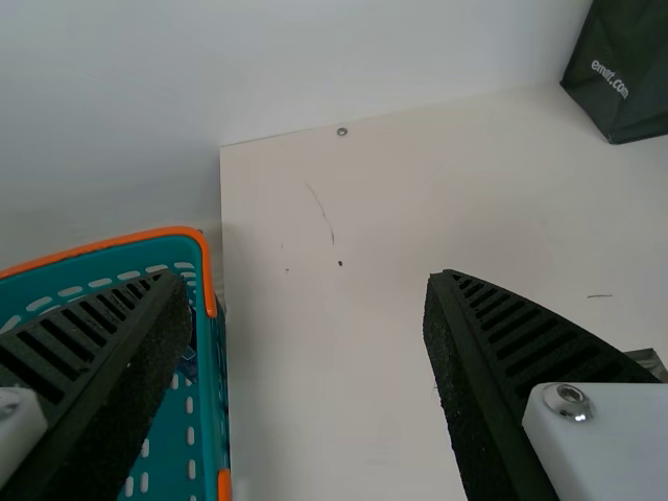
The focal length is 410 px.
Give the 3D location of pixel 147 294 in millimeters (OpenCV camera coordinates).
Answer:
(-48, 13, 104)

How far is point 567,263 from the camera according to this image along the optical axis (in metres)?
0.41

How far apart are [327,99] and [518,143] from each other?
0.812 feet

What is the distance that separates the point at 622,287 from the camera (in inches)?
15.45

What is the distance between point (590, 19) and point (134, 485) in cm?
68.5

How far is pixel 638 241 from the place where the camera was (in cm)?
41.8

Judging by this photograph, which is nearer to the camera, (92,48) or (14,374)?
(14,374)

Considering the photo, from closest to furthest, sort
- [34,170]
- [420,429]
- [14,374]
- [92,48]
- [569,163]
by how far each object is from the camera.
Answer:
[14,374]
[420,429]
[92,48]
[569,163]
[34,170]

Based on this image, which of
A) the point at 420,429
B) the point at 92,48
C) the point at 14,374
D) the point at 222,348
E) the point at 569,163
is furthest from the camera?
the point at 569,163

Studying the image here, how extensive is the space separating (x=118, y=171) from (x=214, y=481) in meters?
0.44

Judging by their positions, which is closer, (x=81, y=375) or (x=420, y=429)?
(x=81, y=375)

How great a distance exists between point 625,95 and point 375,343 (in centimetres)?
40.7

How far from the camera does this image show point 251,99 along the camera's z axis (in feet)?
1.66

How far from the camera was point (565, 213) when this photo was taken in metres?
0.44

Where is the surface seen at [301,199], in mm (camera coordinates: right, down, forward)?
(-40, -53, 492)

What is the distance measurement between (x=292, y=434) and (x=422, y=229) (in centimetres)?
24.7

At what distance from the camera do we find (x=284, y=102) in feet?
1.70

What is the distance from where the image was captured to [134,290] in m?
0.11

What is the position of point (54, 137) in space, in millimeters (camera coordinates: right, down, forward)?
(-343, -131, 494)

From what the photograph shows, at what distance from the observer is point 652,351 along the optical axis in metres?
0.36

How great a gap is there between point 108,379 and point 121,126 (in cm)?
50.7

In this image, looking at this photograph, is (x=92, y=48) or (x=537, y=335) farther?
(x=92, y=48)

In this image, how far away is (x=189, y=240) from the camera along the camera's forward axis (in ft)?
1.35
